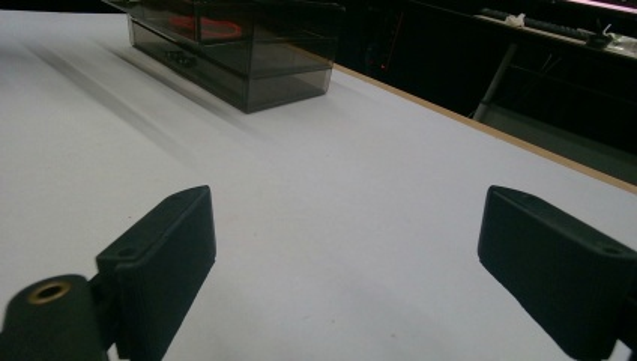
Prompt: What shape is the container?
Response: Boxy and rectangular.

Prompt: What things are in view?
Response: A white tabletop, a dark see-through container with drawers, and two dark gripper fingers are in view.

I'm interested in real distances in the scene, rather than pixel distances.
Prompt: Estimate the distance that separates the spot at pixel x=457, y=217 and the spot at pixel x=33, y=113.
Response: 0.340 m

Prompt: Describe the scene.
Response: Two dark gripper fingers reach over a mostly empty white tabletop. A dark, see-through container stands near the far edge of the table, with something red visible inside it. The background beyond the table is dark and cluttered.

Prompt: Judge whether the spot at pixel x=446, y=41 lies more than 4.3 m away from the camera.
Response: no

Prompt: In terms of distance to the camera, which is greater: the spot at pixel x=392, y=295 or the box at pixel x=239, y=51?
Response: the box at pixel x=239, y=51

